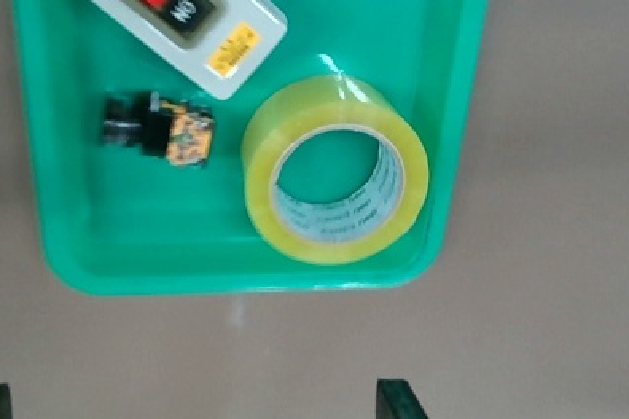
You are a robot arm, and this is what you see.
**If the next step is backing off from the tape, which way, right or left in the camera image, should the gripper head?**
Left.

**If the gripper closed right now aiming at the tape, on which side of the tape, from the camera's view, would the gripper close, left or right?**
Left.

